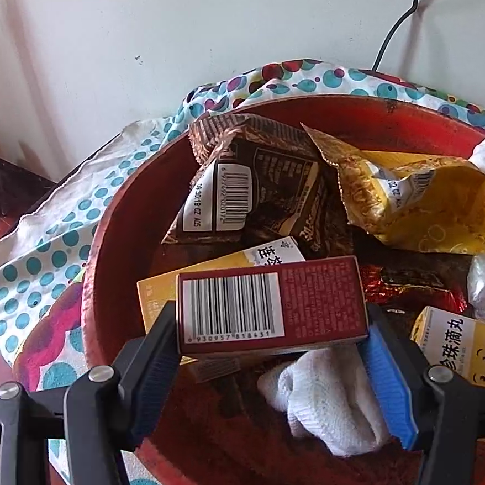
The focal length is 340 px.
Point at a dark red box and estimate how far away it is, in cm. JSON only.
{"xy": [305, 304], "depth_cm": 10.3}
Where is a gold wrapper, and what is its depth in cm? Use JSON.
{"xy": [418, 201], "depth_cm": 17.3}
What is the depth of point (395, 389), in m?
0.071
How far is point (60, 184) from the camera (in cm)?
53.2
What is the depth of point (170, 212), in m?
0.239
